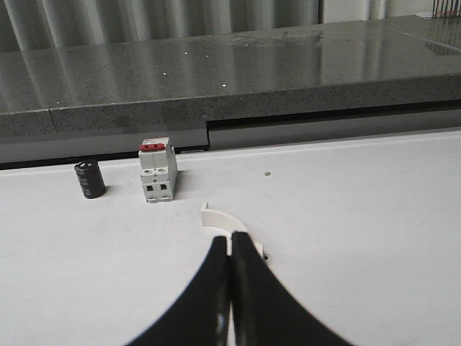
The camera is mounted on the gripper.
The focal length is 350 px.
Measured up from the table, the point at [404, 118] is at 2.5 centimetres.
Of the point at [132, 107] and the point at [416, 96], the point at [416, 96] is lower.
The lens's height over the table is 26.0 centimetres.
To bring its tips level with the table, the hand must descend 17.6 centimetres.
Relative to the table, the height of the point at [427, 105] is 3.9 centimetres.
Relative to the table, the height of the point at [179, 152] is 0.0 centimetres.
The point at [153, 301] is 0.0 centimetres above the table.
